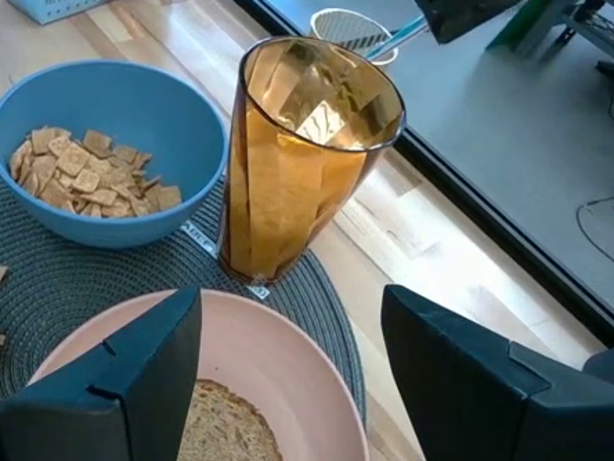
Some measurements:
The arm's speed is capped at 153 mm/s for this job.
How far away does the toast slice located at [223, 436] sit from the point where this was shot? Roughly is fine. 0.26 m
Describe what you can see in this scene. A pink plate with a slice of bread, a blue bowl of square cereal pieces and an amber tumbler are set on and around a dark woven mat. The mat lies on a light wooden surface, and two dark gripper fingers reach in from the bottom of the view. A grey floor is visible in the background.
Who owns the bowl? I can't tell from the photo.
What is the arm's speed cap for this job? The arm's speed is capped at 153 mm/s.
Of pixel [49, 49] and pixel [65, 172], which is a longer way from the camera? pixel [49, 49]
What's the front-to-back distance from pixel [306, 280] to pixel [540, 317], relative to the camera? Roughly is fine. 0.06 m
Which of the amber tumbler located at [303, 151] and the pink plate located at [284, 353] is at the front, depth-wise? the amber tumbler
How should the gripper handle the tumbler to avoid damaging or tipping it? Close gently around its sides, keep it upright and lift it slowly.
